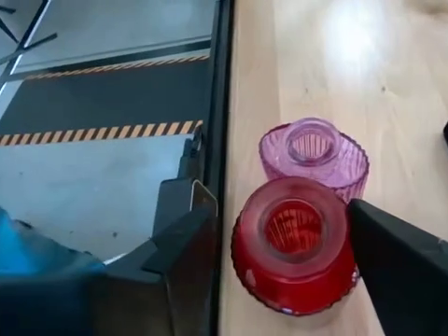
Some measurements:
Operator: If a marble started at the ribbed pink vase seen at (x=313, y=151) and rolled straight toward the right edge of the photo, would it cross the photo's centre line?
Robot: No
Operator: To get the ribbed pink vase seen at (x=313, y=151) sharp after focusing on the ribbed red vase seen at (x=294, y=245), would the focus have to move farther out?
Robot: Yes
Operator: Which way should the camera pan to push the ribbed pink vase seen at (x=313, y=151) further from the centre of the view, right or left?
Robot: Left
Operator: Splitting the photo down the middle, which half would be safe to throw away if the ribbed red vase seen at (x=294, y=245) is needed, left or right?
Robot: Left
